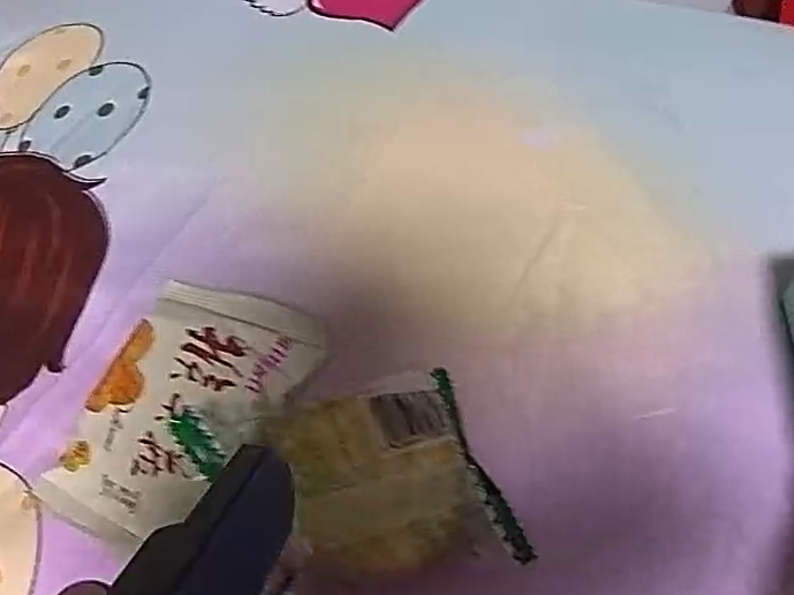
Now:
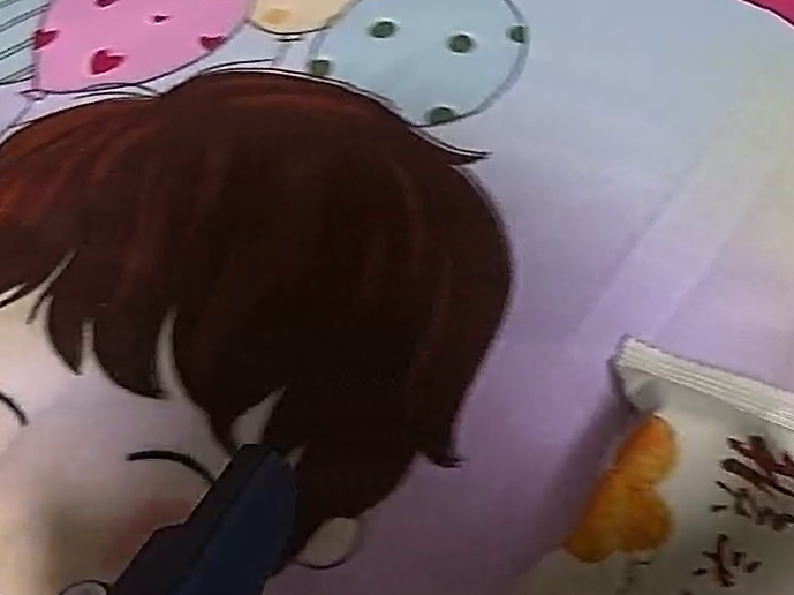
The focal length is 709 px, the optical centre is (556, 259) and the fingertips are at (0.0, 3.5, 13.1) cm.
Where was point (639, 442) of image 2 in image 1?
[134, 337]
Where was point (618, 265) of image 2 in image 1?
[175, 233]
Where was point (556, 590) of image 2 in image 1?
[80, 432]
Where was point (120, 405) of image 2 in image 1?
out of view
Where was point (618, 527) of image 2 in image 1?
[111, 390]
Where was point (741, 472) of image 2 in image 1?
[194, 351]
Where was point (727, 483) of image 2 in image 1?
[183, 359]
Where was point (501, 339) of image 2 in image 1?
[94, 292]
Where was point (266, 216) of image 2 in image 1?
out of view
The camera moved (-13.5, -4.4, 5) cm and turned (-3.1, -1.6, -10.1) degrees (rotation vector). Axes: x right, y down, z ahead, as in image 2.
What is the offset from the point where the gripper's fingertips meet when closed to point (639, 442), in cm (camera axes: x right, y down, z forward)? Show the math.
Match in image 1: (134, 337)
Lens distortion: too large to triangulate
Depth: about 13.1 cm
Right of the camera = (x - centre x) * depth / focal length = (639 - 556) * 13.1 / 709 = 1.5 cm
Down from the camera = (y - centre y) * depth / focal length = (442 - 259) * 13.1 / 709 = 3.4 cm
Offset = (right, down, depth) - fingertips = (1.5, 3.4, 13.1) - (0.0, 3.5, 13.1) = (1.5, -0.1, 0.0) cm
Between the fingers? yes
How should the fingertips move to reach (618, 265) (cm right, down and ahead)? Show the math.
Match in image 1: (175, 233)
Lens distortion: too large to triangulate
Depth: about 16.8 cm
Right of the camera = (x - centre x) * depth / focal length = (618 - 556) * 16.8 / 709 = 1.5 cm
Down from the camera = (y - centre y) * depth / focal length = (265 - 259) * 16.8 / 709 = 0.1 cm
Offset = (right, down, depth) - fingertips = (1.5, 0.1, 16.8) - (0.0, 3.5, 13.1) = (1.5, -3.4, 3.7) cm
Between the fingers? no
